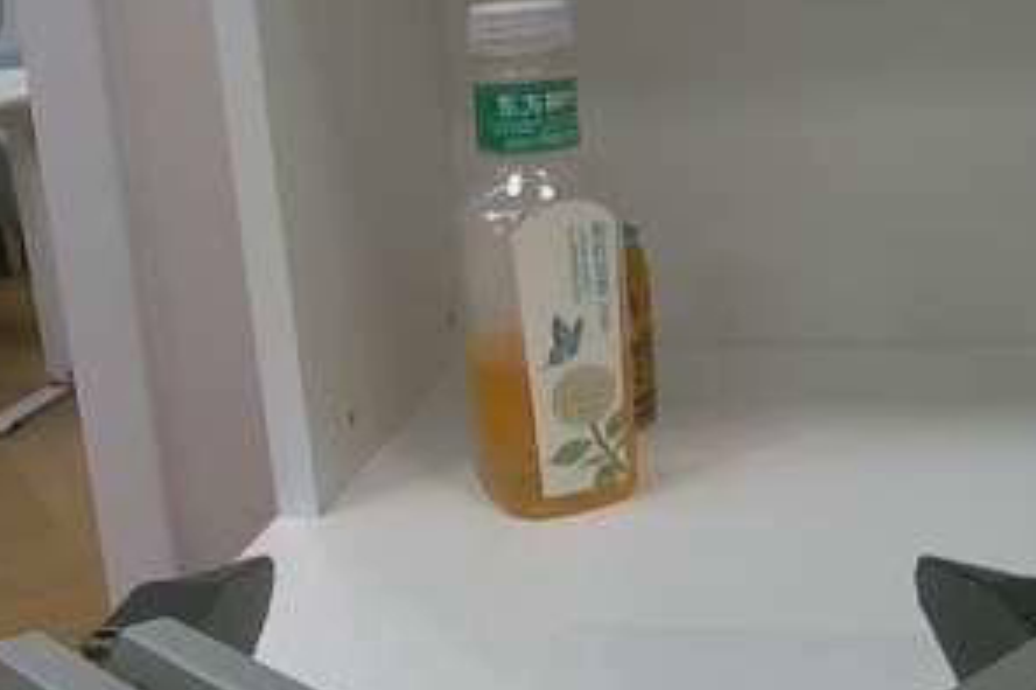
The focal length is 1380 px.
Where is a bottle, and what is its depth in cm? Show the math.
Location: (540, 246)
Edge pixels: (524, 0), (559, 514)
Span in pixels = sqrt((559 - 524)^2 + (514 - 0)^2) = 515 px
Real span: about 20.3 cm
Depth = focal length * real span / span in pixels = 1380 * 20.3 / 515 = 54.4 cm
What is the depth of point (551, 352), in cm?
53.8
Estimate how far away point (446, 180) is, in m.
0.76
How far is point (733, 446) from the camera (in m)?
0.62
